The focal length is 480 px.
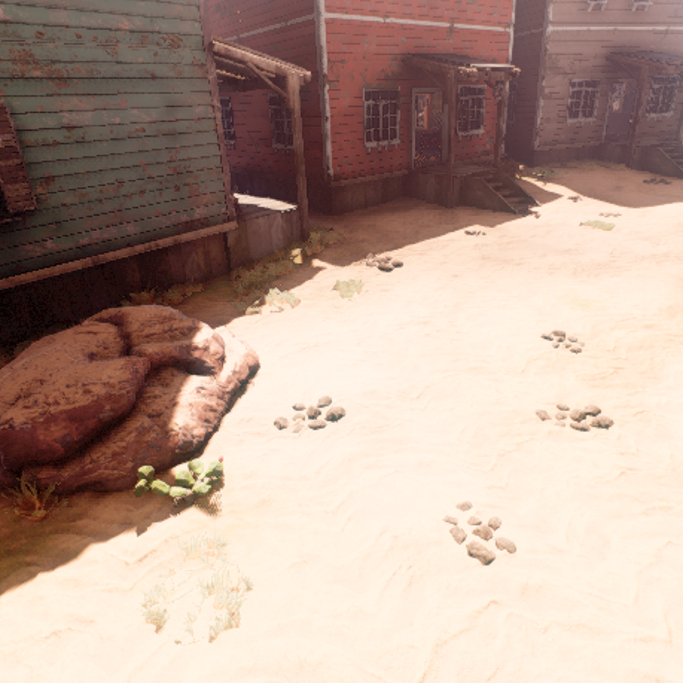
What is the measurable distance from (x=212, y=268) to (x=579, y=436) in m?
7.07

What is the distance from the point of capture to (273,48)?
12703 mm

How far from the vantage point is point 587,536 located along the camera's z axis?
3.47 metres

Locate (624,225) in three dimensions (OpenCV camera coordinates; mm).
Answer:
(6649, -2756, 10902)

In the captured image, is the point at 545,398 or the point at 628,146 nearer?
the point at 545,398

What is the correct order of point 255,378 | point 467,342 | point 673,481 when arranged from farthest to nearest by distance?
point 467,342, point 255,378, point 673,481

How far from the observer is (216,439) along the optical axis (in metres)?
4.91

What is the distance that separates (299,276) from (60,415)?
5.55m

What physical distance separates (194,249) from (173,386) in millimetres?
4540

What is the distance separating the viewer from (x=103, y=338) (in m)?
5.20

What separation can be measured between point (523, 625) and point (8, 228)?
7411 mm

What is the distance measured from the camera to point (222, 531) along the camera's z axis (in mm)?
3638

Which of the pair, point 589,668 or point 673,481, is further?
point 673,481

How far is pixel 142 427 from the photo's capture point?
442cm

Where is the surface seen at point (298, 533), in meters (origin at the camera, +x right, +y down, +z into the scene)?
(-0.31, 1.37, 3.59)

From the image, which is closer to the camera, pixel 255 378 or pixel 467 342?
pixel 255 378

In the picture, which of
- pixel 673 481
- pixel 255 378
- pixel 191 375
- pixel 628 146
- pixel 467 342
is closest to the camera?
pixel 673 481

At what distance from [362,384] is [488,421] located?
1540mm

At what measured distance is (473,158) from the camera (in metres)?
15.9

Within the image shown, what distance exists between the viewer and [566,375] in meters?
5.70

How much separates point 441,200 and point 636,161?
362 inches

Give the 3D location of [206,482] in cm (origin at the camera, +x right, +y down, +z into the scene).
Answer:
(-105, 108, 382)

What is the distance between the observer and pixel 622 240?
9.89m
